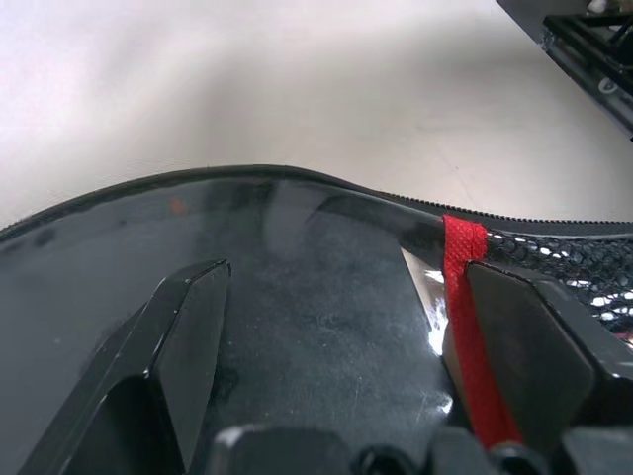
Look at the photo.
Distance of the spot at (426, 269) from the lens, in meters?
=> about 0.12 meters
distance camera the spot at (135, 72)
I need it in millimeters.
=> about 220 millimeters
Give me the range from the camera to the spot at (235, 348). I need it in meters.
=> about 0.10 meters
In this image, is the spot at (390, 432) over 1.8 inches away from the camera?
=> yes
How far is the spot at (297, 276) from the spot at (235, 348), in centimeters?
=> about 3 centimeters
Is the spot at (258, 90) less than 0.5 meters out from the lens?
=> yes
